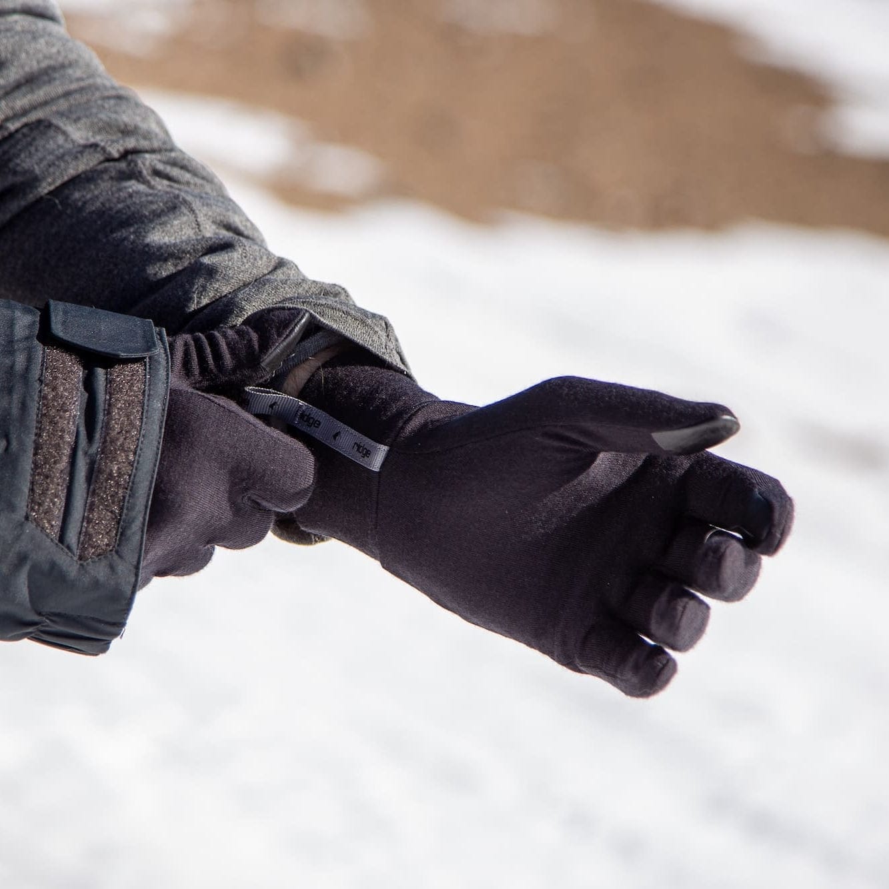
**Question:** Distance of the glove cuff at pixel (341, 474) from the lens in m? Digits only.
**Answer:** 0.624

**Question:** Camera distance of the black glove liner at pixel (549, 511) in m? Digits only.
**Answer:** 0.592

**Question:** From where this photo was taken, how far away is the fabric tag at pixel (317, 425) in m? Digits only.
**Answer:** 0.622

